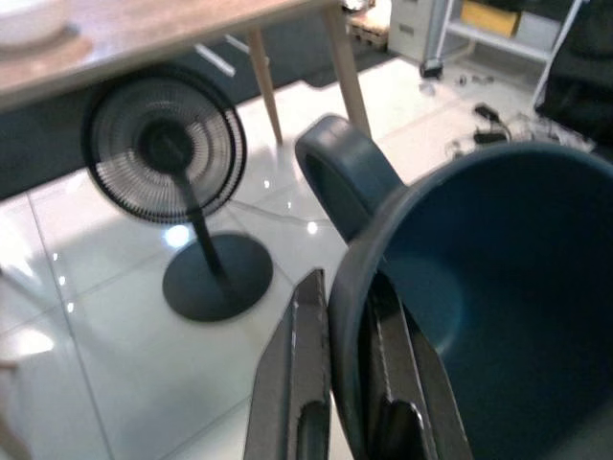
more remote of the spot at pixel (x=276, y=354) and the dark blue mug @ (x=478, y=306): The dark blue mug @ (x=478, y=306).
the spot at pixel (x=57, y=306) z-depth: 1010 mm.
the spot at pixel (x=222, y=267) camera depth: 1045 mm.
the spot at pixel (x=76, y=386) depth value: 872 mm.
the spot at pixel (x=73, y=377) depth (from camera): 885 mm.
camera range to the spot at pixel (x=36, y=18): 504 mm.
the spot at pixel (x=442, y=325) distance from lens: 129 mm.
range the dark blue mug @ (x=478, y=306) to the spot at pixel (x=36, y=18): 628 mm.
